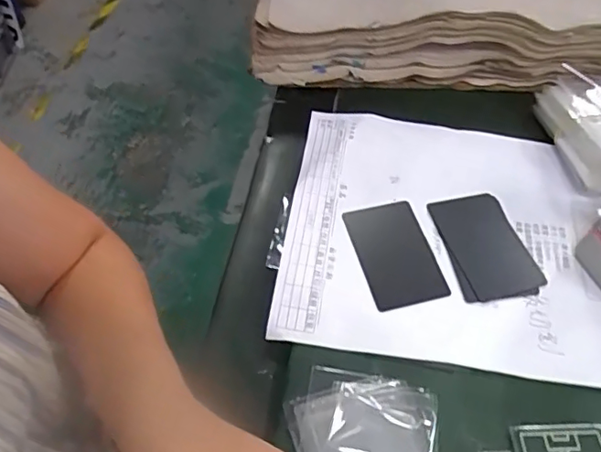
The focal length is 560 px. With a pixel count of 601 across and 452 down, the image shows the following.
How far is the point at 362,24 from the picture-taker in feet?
1.505

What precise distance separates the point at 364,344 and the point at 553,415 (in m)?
0.119

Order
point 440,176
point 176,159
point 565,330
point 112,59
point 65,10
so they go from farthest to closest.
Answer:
point 65,10, point 112,59, point 176,159, point 440,176, point 565,330

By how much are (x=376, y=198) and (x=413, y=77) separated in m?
0.139

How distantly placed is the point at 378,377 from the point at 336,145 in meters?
0.198

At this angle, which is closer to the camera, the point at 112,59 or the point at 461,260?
the point at 461,260

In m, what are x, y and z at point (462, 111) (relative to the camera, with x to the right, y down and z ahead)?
(0.153, -0.109, 0.523)

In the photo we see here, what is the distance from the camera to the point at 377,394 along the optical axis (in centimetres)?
33.1

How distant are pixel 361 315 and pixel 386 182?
11.8 centimetres

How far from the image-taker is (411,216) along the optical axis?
420 millimetres

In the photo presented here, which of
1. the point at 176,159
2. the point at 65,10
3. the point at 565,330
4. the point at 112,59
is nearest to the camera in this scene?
the point at 565,330

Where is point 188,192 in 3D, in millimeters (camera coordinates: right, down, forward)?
(-288, -86, 1441)

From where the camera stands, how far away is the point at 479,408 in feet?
1.094

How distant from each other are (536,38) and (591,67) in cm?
6.7

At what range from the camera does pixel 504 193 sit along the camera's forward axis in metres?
0.441

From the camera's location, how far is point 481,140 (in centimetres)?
47.0

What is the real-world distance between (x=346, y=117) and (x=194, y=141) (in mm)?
1171

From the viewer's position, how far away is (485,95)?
515 millimetres

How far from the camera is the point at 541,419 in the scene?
331mm

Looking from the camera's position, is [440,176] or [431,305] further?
[440,176]

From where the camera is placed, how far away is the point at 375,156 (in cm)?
45.2

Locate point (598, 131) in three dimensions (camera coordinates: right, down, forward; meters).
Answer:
(0.233, -0.074, 0.430)

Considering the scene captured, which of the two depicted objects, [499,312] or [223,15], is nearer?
[499,312]
